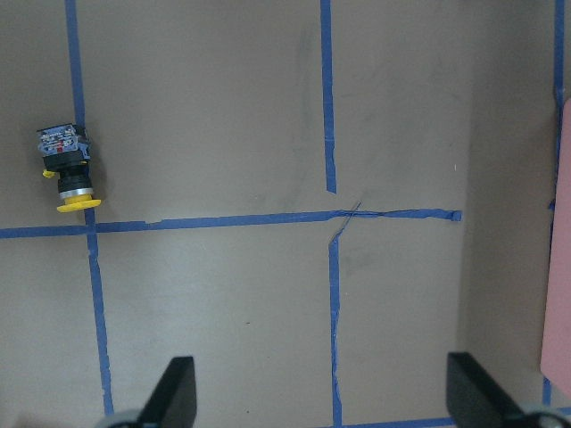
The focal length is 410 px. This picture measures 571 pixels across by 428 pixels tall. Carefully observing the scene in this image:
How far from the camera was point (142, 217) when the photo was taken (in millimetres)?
418

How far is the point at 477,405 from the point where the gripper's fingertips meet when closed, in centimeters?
5.9

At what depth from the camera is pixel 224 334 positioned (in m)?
0.439

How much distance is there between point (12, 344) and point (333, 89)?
16.71 inches

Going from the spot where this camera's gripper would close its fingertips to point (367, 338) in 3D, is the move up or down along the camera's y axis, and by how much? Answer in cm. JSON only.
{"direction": "down", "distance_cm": 7.8}

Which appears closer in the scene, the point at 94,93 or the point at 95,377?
the point at 94,93

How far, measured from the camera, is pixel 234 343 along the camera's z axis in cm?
44.0

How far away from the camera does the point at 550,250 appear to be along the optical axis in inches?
17.41

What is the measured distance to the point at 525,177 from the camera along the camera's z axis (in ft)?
1.421

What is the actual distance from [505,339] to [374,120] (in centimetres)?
28.1

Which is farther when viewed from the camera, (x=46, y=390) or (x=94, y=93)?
(x=46, y=390)

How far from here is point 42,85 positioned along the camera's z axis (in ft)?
1.296

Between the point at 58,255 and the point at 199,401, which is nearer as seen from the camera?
the point at 58,255

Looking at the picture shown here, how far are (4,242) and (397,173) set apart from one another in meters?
0.405

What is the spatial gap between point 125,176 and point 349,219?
9.10 inches

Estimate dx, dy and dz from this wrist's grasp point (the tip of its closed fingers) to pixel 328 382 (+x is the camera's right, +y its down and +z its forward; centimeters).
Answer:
(3.1, 12.7, 29.1)

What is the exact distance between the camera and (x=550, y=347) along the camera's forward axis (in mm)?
439

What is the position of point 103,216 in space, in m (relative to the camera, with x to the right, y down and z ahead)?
(-0.189, 0.005, 0.416)

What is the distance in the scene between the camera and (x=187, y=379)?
135 millimetres

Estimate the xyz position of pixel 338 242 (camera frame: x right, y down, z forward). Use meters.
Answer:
(0.050, 0.033, 0.432)

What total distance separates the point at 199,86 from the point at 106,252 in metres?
0.193

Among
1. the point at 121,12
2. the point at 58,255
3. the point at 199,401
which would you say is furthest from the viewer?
the point at 199,401

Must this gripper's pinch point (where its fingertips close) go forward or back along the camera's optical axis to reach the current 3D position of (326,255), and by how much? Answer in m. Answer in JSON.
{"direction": "forward", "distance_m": 0.274}

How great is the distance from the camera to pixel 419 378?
0.456m

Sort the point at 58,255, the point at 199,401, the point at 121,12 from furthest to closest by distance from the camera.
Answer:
the point at 199,401 > the point at 58,255 > the point at 121,12

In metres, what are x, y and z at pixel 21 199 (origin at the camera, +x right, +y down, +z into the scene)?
(-0.268, -0.012, 0.409)

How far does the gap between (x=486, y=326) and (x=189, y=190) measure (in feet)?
1.155
